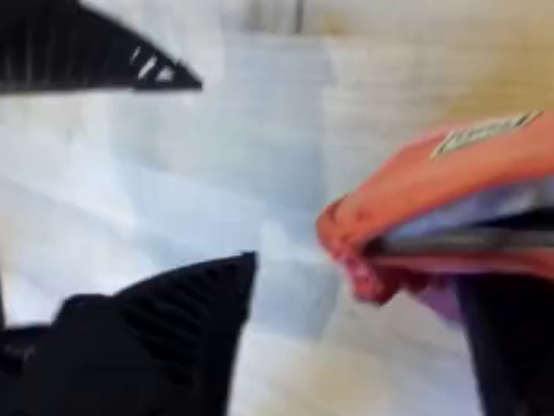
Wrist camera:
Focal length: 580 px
Q1. Determine whether point (464,100) or point (273,281) is closer to the camera.
A1. point (464,100)

Q2. I need to know which of point (377,21) and point (275,38) is farther from the camera.
A2. point (275,38)

Q3. What is the direct line distance between point (269,62) and point (248,396), in millimetres?
A3. 207

Q4. What's the camera's distance to point (248,396), in millimetres?
A4. 374

